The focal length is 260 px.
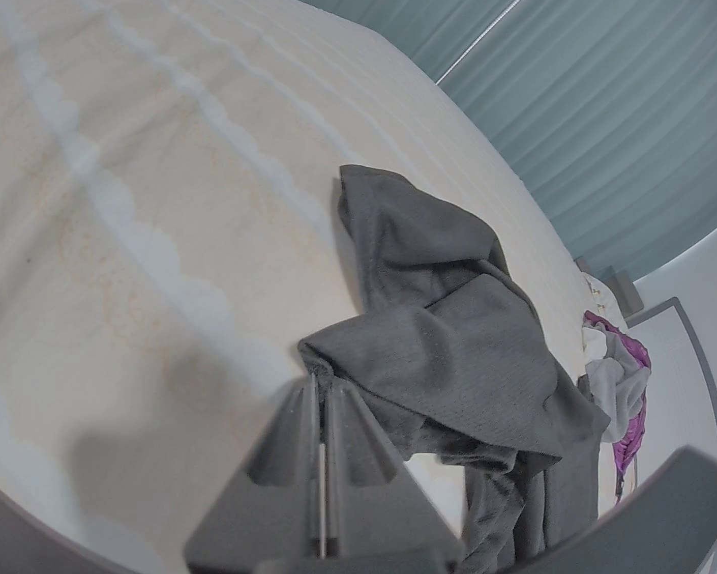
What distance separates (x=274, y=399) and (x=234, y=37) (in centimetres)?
28.5

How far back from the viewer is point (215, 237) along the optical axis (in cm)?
9.2

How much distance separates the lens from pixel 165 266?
3.00 inches

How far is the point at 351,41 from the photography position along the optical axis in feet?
1.34

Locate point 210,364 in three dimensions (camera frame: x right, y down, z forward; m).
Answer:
(-0.047, 0.026, 0.076)

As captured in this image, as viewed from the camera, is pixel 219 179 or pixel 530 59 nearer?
pixel 219 179

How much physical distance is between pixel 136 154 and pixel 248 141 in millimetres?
61

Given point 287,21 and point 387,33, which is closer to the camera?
point 287,21

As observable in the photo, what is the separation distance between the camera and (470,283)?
155 millimetres

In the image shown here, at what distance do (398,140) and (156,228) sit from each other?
0.823 feet

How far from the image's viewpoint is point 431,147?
31.7 cm

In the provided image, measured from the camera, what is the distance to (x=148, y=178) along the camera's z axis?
0.08m

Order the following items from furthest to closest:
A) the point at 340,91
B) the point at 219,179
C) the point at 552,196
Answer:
the point at 552,196, the point at 340,91, the point at 219,179

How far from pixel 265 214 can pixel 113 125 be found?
0.09 meters

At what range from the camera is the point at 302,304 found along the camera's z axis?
10.7 centimetres

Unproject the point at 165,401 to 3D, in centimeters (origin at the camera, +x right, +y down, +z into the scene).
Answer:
(-5.5, 3.6, 6.3)

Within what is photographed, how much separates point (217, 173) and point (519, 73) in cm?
153.9

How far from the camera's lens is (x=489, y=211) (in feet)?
1.16

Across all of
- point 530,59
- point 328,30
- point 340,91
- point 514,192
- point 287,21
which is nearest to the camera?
point 340,91

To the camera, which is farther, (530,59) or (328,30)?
(530,59)

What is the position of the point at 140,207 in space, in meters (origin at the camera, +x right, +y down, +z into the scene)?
(-0.081, -0.028, 0.075)

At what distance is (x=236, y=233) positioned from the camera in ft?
0.33

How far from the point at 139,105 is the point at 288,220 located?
10.0cm
